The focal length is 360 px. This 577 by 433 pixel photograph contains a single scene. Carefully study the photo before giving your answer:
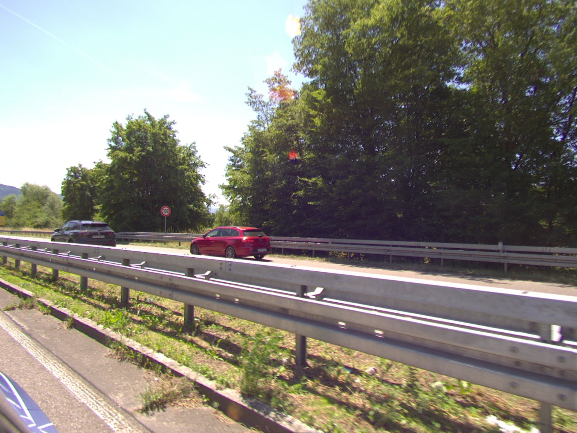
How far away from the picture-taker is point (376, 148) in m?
17.6

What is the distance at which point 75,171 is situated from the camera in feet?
155

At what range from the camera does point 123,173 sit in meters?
33.3

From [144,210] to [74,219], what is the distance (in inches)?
517

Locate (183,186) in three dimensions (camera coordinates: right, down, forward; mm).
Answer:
(-9884, -2709, 34249)

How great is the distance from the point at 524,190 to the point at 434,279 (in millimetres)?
5348

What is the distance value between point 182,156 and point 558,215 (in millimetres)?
36814

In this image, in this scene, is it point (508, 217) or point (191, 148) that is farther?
point (191, 148)

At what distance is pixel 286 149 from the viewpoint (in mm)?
21401

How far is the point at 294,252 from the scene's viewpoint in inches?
528

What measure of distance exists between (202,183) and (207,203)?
3.15 metres

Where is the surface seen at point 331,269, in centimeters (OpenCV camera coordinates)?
(165, 195, 1360)

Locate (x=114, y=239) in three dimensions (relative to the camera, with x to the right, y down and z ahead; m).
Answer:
(-7.15, 0.89, 15.07)

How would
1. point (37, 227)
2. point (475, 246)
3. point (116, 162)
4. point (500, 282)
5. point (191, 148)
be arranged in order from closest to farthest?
point (500, 282), point (475, 246), point (116, 162), point (191, 148), point (37, 227)

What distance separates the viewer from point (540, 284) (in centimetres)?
980

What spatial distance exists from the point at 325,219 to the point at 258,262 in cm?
626

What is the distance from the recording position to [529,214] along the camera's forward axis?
42.0 feet

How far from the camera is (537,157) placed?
12658mm

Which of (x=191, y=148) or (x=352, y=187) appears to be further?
(x=191, y=148)

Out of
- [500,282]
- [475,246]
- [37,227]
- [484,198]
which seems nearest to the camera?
[500,282]

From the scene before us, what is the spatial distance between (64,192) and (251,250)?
41.8 meters

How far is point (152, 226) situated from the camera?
33520 millimetres

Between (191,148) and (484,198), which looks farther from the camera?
(191,148)
